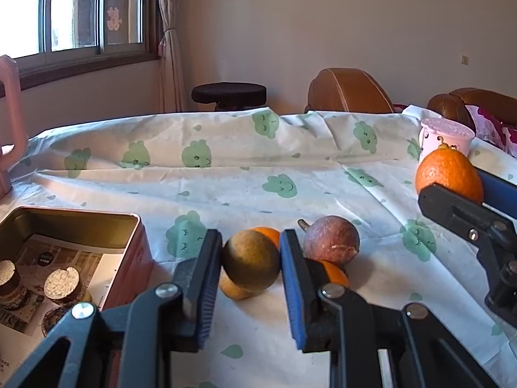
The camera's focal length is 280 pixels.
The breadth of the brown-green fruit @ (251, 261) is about 0.026 m.
